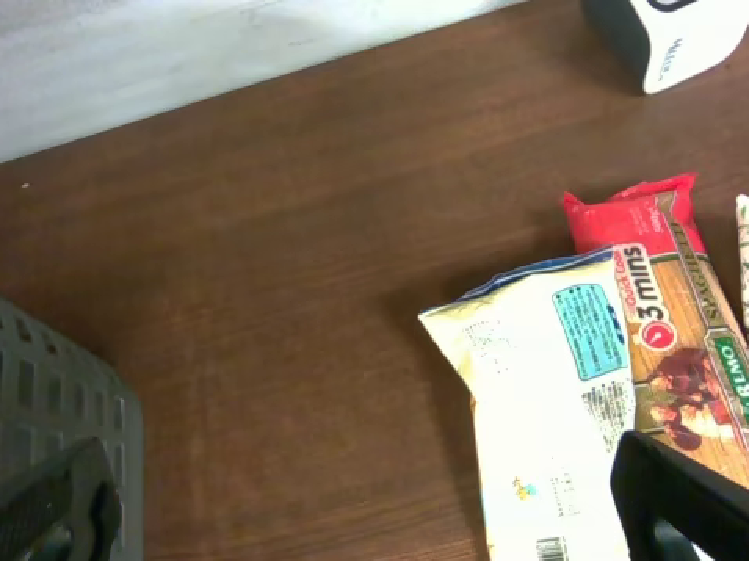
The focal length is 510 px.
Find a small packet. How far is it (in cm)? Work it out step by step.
Pixel: (528, 336)
Edge pixels: (476, 433), (634, 402)
Span in pixels = √((634 − 476)² + (433 − 402)²) = 161 px
Physical span ≈ 9.6 cm
Distance = focal length × physical span ÷ span in pixels = 510 × 9.6 ÷ 161 = 30.4 cm
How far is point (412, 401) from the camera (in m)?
0.363
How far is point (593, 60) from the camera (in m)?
0.449
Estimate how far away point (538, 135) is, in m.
0.429
